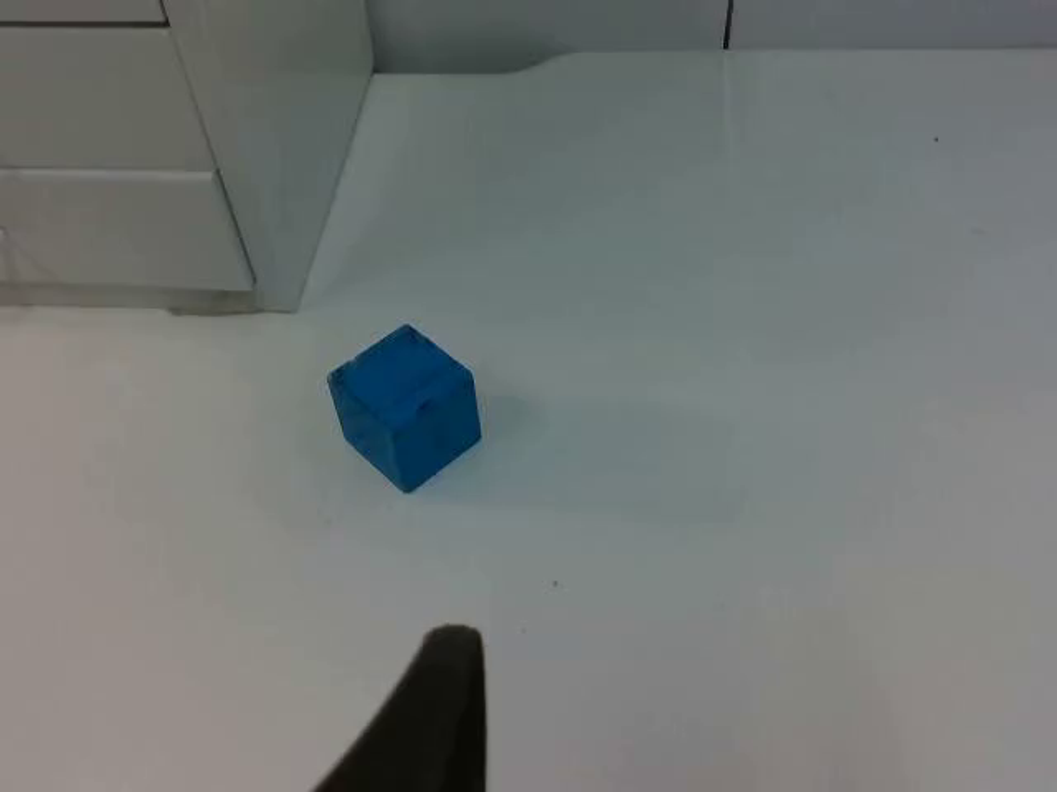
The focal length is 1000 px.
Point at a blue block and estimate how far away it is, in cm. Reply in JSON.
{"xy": [405, 396], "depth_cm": 45.4}
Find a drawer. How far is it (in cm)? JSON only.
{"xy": [75, 226], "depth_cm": 51.9}
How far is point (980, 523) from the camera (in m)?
0.454
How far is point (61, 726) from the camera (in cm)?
40.8
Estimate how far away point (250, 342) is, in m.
0.549
